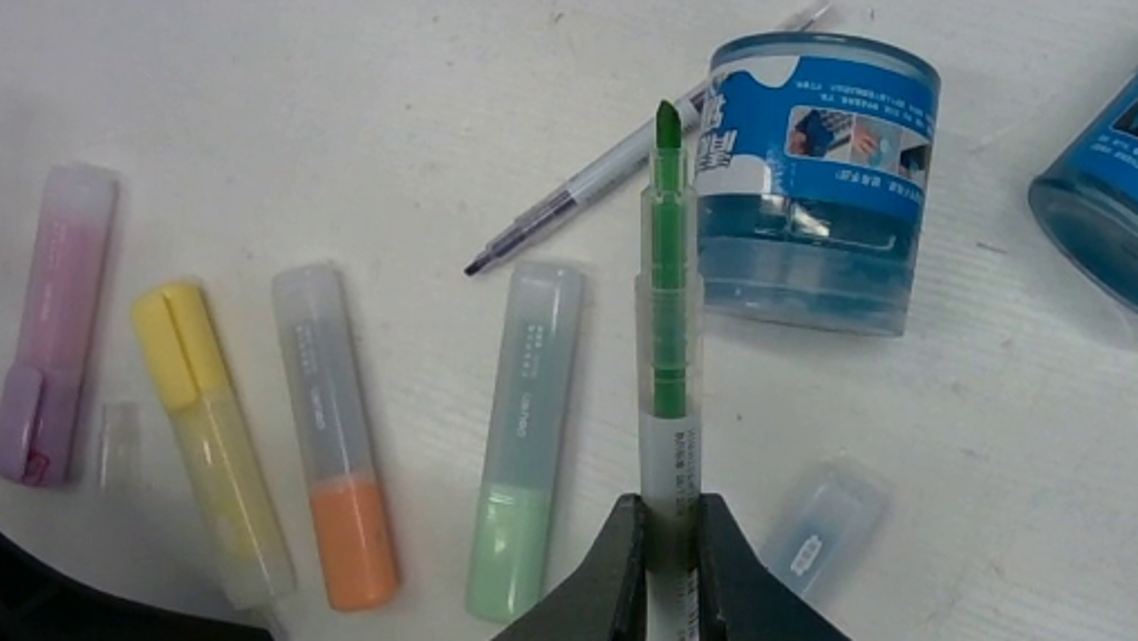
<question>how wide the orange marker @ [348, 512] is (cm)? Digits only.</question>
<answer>2.3</answer>
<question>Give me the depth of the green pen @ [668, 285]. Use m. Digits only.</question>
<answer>0.124</answer>
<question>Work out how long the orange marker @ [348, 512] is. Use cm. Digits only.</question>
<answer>11.7</answer>
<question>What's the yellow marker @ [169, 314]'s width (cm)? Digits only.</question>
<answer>2.3</answer>
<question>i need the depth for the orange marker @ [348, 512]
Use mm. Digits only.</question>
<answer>292</answer>
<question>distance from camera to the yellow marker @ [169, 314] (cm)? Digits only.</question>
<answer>30.2</answer>
